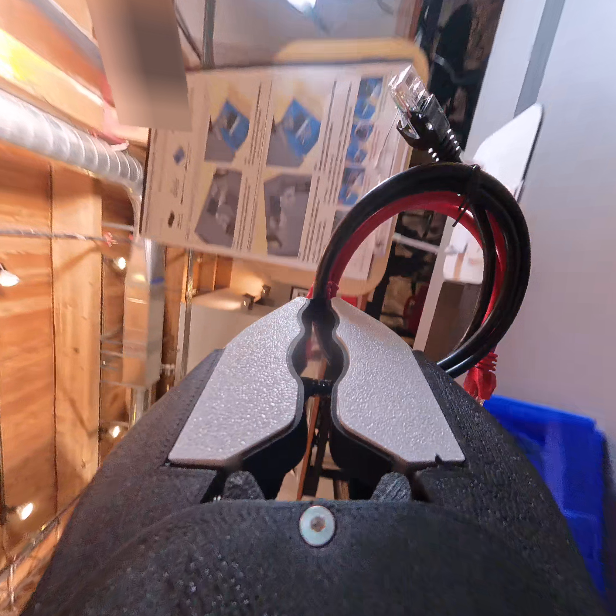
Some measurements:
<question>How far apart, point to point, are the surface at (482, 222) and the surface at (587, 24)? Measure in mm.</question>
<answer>387mm</answer>
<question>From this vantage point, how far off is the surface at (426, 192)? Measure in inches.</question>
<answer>5.0in</answer>
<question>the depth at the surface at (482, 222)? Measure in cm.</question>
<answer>13.7cm</answer>
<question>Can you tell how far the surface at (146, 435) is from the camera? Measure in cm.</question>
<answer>6.8cm</answer>
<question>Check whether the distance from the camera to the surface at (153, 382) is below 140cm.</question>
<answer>No</answer>
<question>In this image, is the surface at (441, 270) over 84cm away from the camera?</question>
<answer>No</answer>
